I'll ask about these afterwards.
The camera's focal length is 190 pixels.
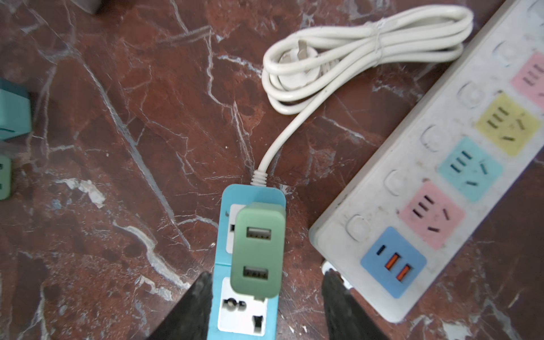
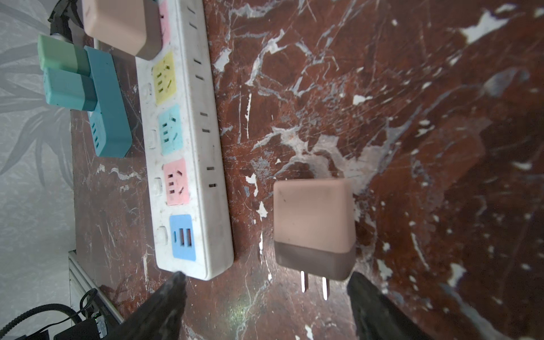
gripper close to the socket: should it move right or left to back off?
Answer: right
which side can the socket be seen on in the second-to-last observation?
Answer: right
